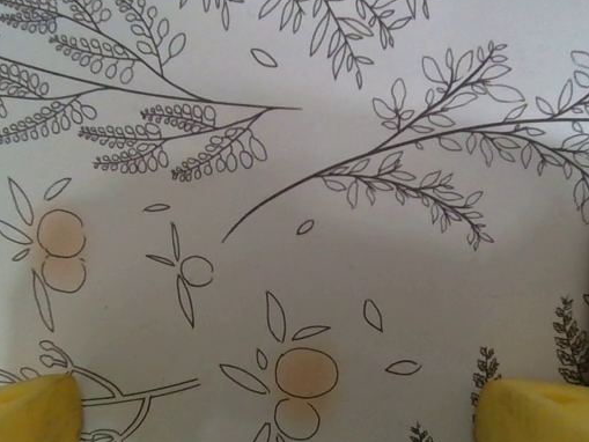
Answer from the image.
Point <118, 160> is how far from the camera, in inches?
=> Roughly 3.6 inches.
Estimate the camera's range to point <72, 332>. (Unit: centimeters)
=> Roughly 9.5 centimeters.
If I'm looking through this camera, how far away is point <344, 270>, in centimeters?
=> Roughly 9.0 centimeters.
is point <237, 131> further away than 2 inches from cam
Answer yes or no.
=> Yes.
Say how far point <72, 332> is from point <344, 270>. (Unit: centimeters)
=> Roughly 5.9 centimeters.
